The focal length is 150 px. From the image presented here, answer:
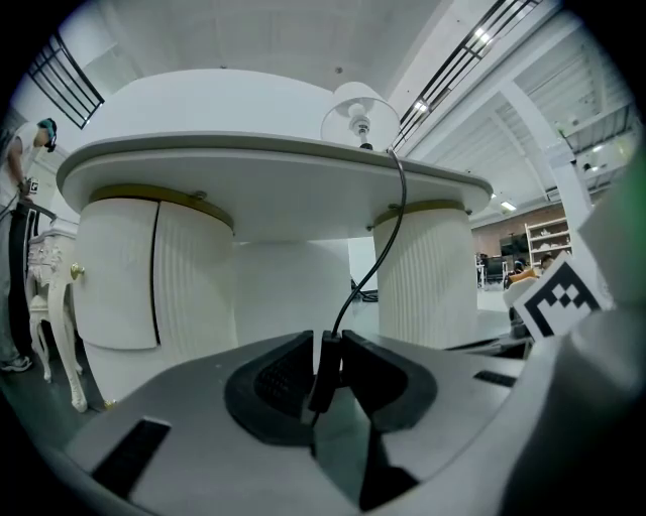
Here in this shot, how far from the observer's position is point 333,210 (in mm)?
349

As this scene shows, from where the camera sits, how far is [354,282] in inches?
134.48

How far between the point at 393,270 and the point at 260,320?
1.876ft

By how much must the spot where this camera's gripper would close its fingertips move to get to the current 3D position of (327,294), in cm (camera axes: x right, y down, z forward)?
(-0.1, 12.0, 57.3)

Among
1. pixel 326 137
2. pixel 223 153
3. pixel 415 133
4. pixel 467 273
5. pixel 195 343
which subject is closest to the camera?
pixel 223 153

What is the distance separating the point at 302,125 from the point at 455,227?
3.402ft

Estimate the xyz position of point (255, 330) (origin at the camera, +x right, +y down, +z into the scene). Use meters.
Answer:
(-0.308, 0.322, 0.598)

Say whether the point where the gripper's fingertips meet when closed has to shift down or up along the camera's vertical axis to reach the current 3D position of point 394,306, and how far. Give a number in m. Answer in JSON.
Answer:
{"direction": "down", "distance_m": 0.068}

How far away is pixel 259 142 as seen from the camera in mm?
154

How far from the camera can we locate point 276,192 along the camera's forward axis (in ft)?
0.833

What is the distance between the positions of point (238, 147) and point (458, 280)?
0.448 meters

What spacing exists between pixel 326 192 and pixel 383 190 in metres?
0.106

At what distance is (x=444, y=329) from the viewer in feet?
0.847

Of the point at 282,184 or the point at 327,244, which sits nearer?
the point at 282,184

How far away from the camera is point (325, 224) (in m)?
0.452

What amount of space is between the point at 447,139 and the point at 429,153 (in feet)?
1.303

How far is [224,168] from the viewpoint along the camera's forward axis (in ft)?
0.556

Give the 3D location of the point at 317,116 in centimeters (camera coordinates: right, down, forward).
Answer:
(-5.9, -97.9, 83.5)

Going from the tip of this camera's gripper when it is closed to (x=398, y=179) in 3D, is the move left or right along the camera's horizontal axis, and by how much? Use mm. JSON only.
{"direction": "right", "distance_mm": 112}

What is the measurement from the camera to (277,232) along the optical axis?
0.514 m

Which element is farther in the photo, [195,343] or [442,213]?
[442,213]

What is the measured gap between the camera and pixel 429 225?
0.289 m

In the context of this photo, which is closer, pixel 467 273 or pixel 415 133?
pixel 467 273

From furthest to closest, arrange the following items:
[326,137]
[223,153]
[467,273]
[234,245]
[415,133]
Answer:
[415,133]
[234,245]
[326,137]
[467,273]
[223,153]

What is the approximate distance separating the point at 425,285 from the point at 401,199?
0.192m

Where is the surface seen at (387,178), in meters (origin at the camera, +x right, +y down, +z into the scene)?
(0.099, -0.128, 0.223)

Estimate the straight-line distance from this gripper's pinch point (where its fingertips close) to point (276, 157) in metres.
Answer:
0.205
